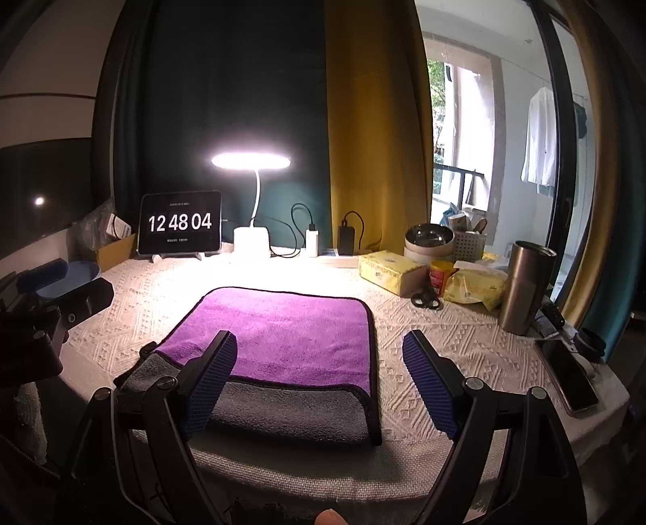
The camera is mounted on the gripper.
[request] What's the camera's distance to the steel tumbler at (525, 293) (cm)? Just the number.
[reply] 30.4
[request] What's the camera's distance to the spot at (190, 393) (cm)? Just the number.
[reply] 6.6
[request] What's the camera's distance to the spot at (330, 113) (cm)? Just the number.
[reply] 54.9
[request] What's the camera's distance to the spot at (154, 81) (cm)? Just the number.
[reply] 48.7
